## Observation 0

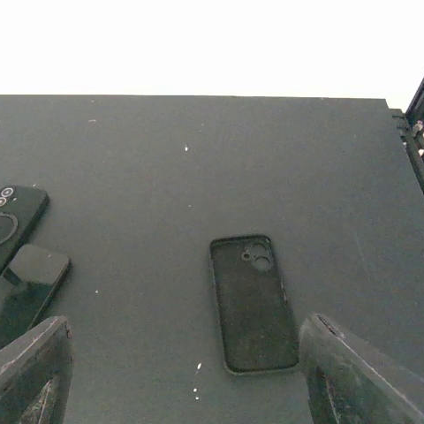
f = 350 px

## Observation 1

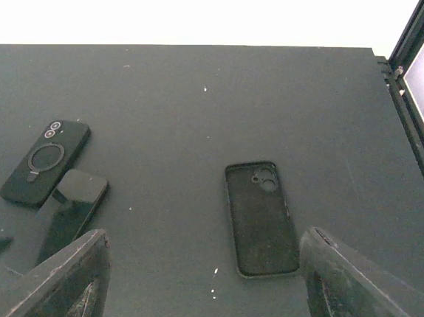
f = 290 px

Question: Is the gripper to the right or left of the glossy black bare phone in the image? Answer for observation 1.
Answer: right

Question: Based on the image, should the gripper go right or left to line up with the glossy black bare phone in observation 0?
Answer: left

